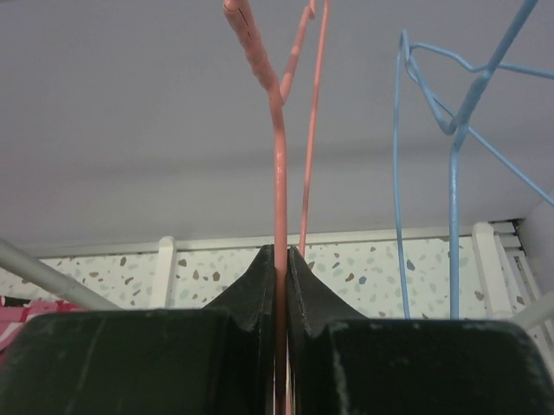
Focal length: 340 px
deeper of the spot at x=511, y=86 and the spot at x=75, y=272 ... the spot at x=75, y=272
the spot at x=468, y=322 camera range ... 3 centimeters
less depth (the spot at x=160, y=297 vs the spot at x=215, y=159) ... the spot at x=215, y=159
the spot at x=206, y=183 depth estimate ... 55 centimeters
